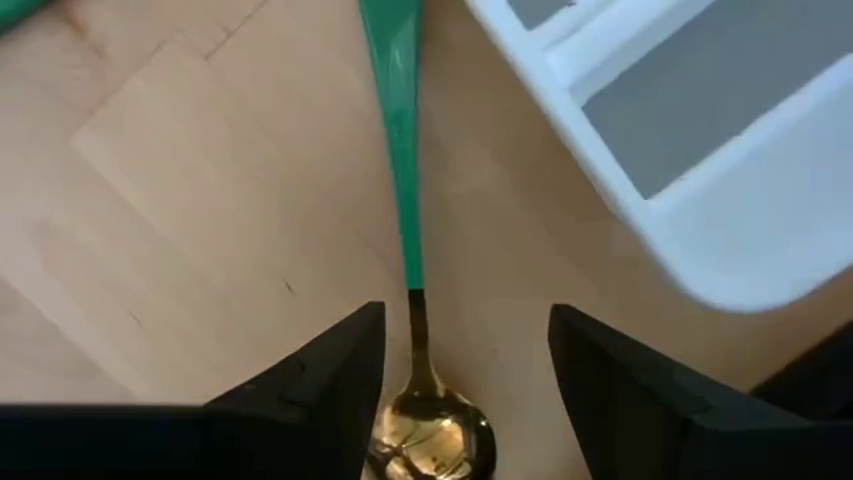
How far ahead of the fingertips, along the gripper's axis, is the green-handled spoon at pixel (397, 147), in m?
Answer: 0.025 meters
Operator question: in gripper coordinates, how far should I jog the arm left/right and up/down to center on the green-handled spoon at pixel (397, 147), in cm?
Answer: Left by 1.9 centimeters / up by 3.9 centimeters
